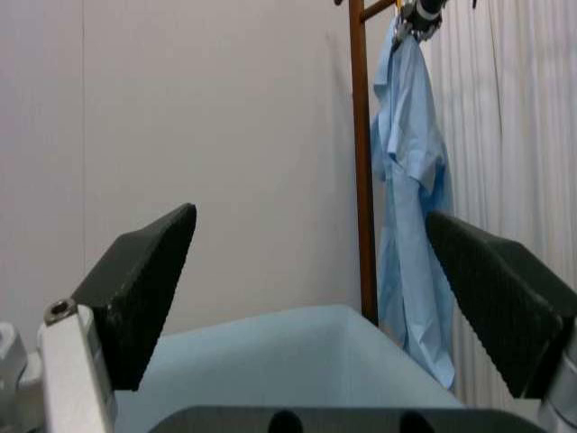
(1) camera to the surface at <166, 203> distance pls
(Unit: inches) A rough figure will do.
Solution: The camera is 27 inches from the surface at <166, 203>.
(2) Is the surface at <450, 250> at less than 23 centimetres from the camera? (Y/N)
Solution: Y
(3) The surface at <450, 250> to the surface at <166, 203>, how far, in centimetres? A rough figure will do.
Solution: About 66 centimetres.
